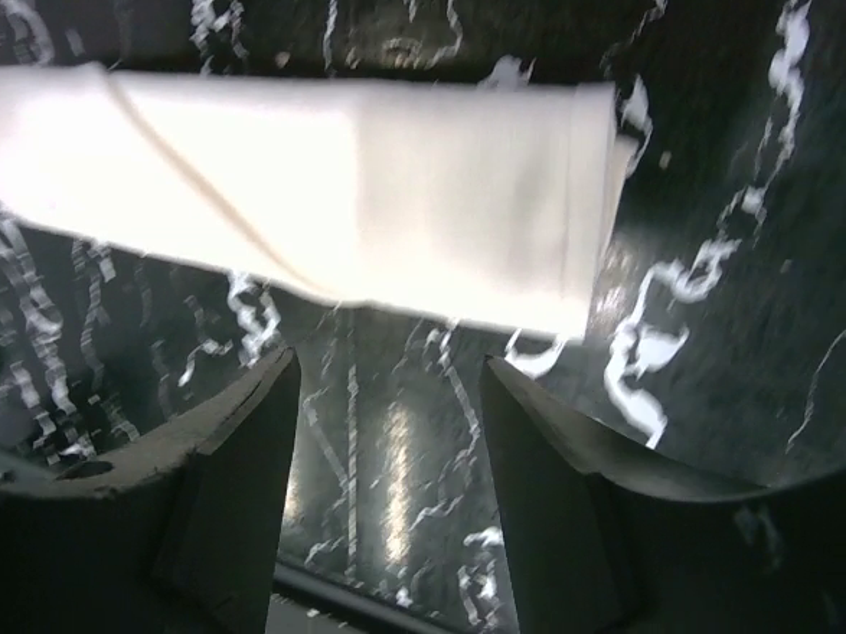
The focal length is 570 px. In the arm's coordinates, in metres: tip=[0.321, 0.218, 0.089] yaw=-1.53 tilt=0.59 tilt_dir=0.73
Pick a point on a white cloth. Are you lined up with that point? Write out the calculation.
White cloth: pixel (444, 201)
Where the gripper would land: (447, 289)
Gap right in the image ≈ -0.003 m
Gap up in the image ≈ 0.031 m
Image right, in the arm's axes = (cos(yaw), sin(yaw)) = (cos(-1.53), sin(-1.53)) = (0.041, -0.999)
Image up, in the arm's axes = (-sin(yaw), cos(yaw)) = (0.999, 0.041)
Move = gap right * image right + gap up * image up = -0.003 * (0.041, -0.999) + 0.031 * (0.999, 0.041) = (0.031, 0.004) m
Goal = tip + move = (0.321, 0.218) + (0.031, 0.004) = (0.352, 0.222) m
Length of the move = sqrt(0.031^2 + 0.004^2) = 0.031 m
Lined up (within 0.02 m)? 0.031 >= 0.02, so no
